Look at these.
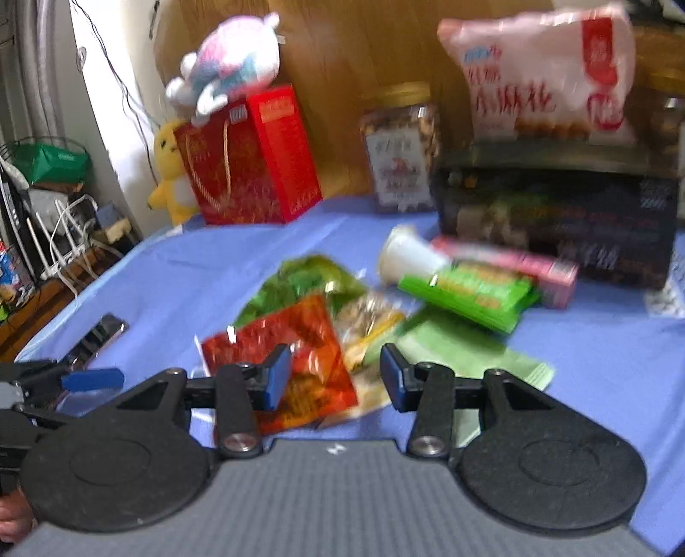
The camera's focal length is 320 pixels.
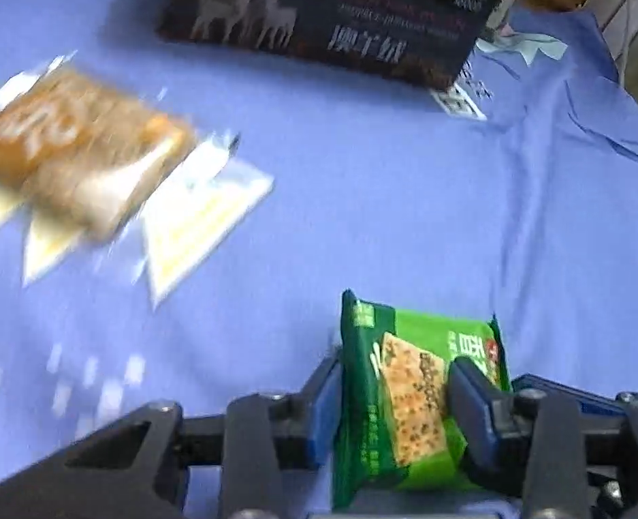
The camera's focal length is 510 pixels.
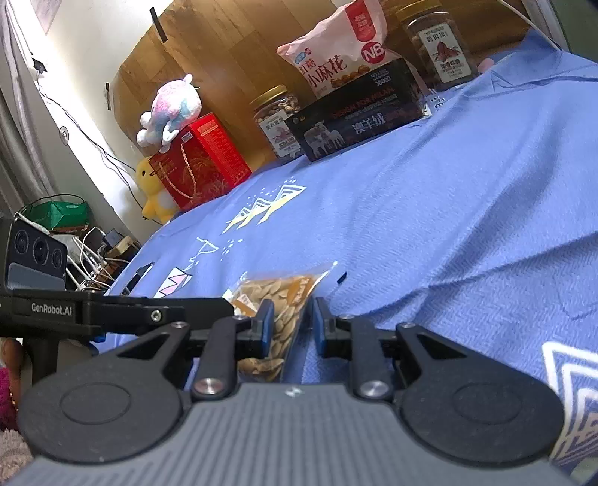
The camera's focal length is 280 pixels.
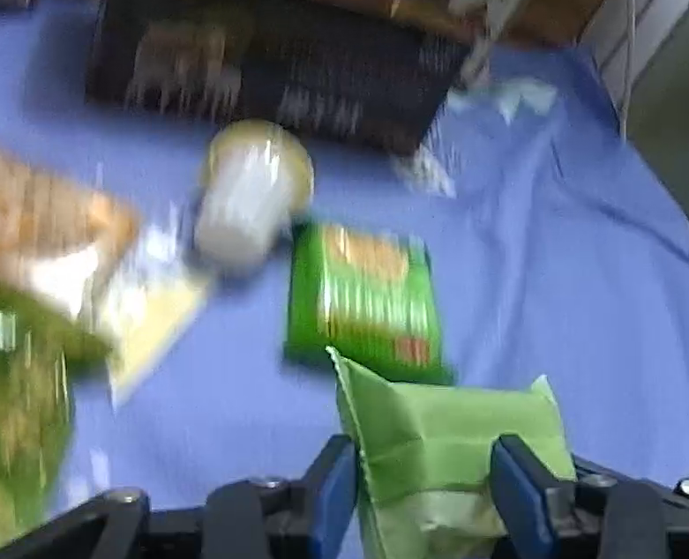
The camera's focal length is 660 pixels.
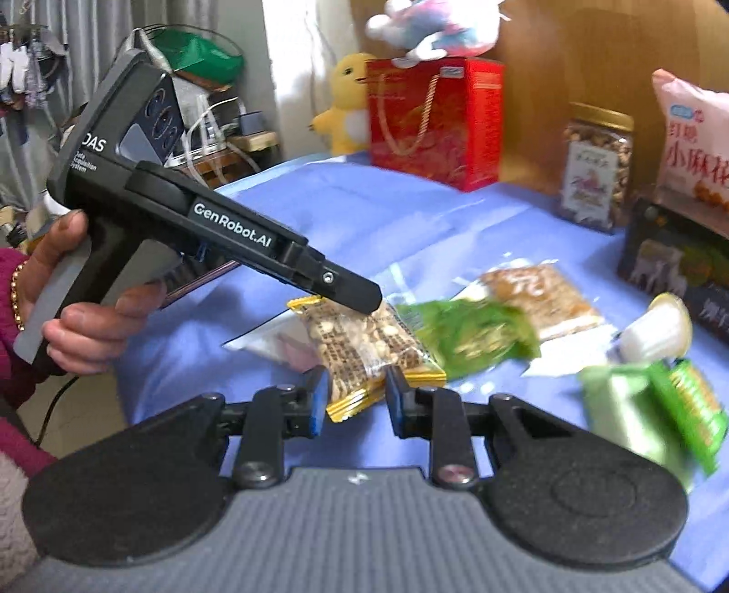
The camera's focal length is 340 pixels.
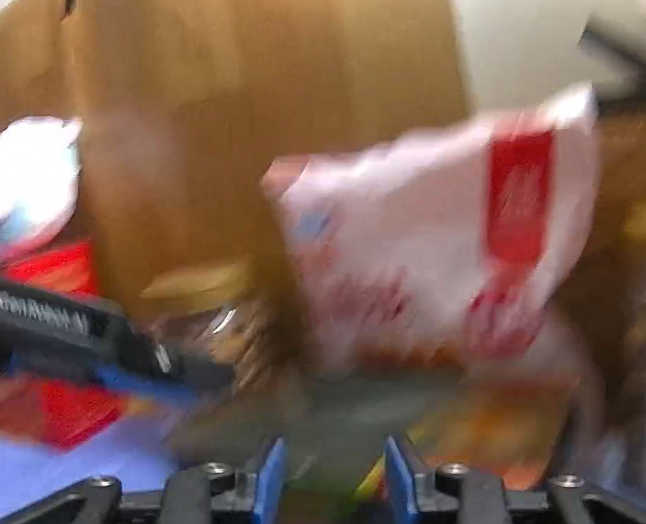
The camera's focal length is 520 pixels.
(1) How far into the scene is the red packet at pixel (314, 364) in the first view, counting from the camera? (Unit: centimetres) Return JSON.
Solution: {"answer_cm": 17.1}
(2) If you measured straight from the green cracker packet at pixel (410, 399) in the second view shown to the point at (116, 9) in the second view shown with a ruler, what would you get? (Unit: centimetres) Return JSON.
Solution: {"answer_cm": 29.0}
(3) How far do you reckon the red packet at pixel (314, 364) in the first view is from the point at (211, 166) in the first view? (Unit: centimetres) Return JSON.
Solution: {"answer_cm": 41.7}
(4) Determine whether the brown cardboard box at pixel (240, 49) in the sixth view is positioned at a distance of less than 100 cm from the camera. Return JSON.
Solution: {"answer": true}
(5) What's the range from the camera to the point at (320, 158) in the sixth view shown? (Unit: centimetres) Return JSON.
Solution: {"answer_cm": 42.4}
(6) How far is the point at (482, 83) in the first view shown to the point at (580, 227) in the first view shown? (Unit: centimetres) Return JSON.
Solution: {"answer_cm": 20.9}
